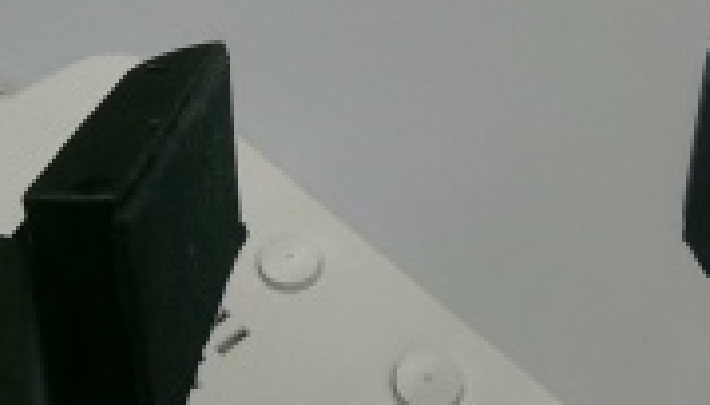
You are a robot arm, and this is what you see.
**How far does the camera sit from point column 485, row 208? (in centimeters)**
25.1cm

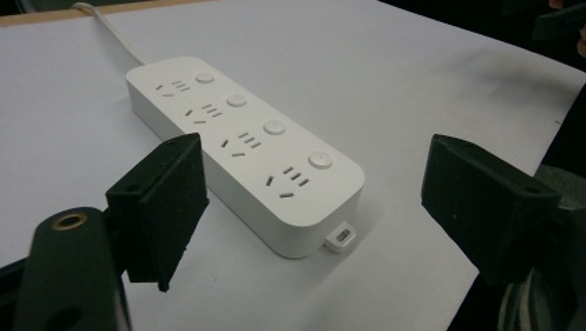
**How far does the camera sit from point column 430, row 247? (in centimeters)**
18.6cm

